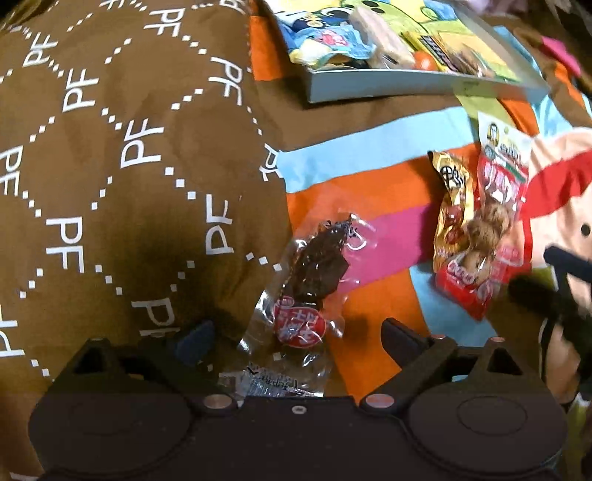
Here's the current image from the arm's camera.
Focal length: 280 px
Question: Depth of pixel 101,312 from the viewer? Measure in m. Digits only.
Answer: 0.121

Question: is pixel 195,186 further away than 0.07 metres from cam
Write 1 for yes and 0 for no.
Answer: 1

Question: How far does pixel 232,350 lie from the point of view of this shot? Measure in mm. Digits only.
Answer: 136

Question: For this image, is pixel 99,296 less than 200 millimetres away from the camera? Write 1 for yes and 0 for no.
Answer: 1

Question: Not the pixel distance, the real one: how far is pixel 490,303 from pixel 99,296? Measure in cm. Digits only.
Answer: 27.2

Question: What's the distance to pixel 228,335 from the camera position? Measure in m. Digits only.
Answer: 0.137

